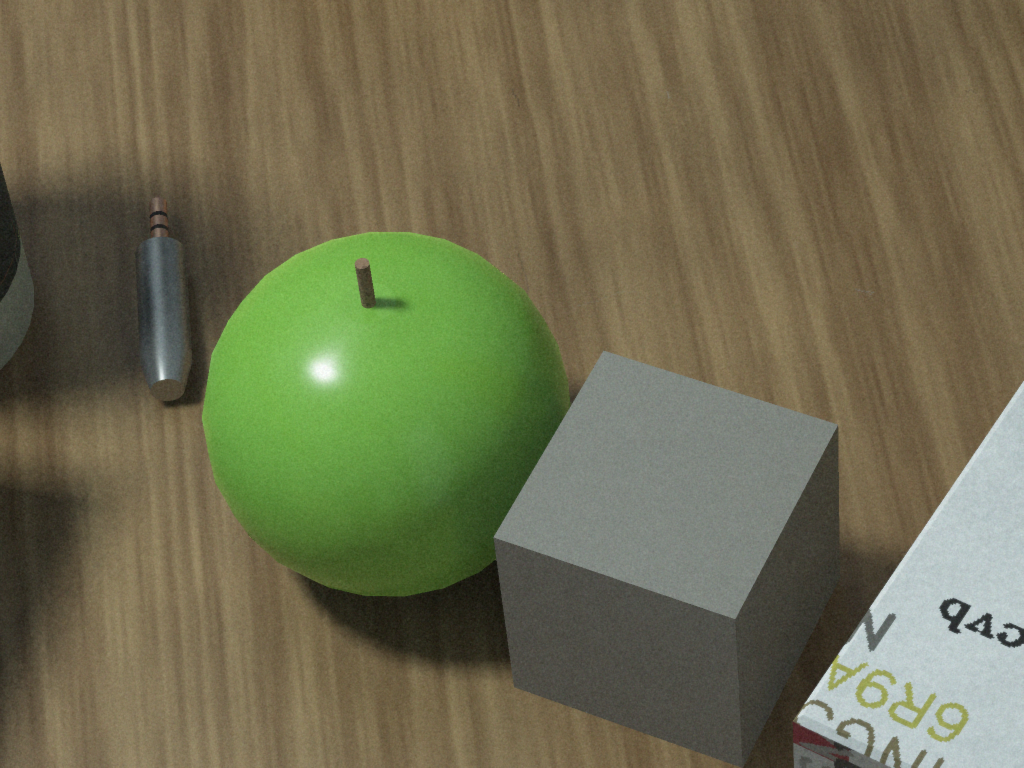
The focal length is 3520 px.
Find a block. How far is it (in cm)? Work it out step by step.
Location: (671, 556)
Opposite edges: (609, 720), (726, 389)
Size in the image = √((726 - 609)² + (720 - 389)²) = 351 px
Actual size ≈ 6.2 cm
Depth = focal length · actual size / size in the image = 3520 · 6.2 / 351 = 62.2 cm
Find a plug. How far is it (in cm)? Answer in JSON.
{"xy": [163, 308], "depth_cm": 66.9}
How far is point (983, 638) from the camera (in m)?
0.372
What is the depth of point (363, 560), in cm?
60.2
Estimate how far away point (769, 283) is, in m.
0.674
